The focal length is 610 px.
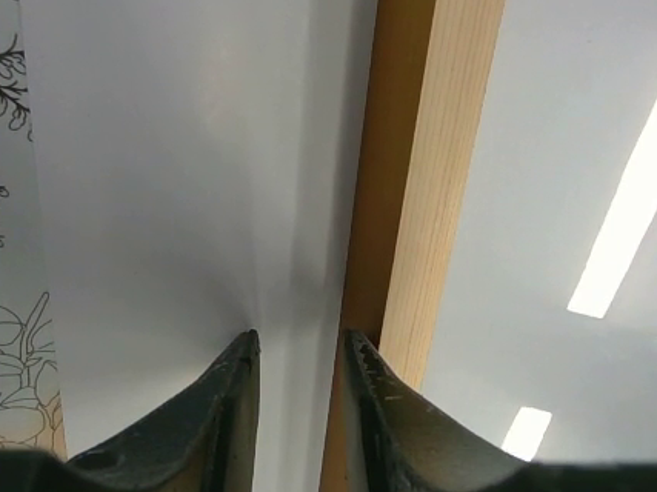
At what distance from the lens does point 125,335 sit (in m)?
0.134

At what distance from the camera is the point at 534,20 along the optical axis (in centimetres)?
14.4

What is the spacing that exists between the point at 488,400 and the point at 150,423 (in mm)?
154

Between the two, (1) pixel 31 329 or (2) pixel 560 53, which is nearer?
(1) pixel 31 329

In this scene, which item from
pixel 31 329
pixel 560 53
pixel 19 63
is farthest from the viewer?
pixel 560 53

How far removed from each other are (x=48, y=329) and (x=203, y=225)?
0.040 m

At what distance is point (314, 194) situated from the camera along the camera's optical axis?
13.9 cm

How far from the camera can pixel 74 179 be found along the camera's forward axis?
11.3cm

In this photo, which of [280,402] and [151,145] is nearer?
[151,145]

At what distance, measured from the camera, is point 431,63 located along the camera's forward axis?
12.2cm

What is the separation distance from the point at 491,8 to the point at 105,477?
0.371 feet

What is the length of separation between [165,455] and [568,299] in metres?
0.166

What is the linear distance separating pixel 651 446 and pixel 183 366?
25.6 centimetres

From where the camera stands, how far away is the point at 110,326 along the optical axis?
0.131 m

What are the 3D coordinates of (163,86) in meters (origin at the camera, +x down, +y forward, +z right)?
(-0.030, 0.112, -0.031)

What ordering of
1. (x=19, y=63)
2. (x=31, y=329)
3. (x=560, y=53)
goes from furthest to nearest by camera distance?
(x=560, y=53) → (x=31, y=329) → (x=19, y=63)

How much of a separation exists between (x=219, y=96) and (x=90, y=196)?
3.2cm

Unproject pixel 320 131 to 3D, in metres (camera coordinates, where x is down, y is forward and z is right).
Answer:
(-0.025, 0.132, -0.002)

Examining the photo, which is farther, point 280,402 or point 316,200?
point 280,402

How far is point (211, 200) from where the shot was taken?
127 millimetres

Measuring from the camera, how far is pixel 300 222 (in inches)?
5.55

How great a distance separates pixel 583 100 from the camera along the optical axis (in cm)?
16.3

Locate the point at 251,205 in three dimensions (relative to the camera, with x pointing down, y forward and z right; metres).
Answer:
(-0.009, 0.133, -0.017)
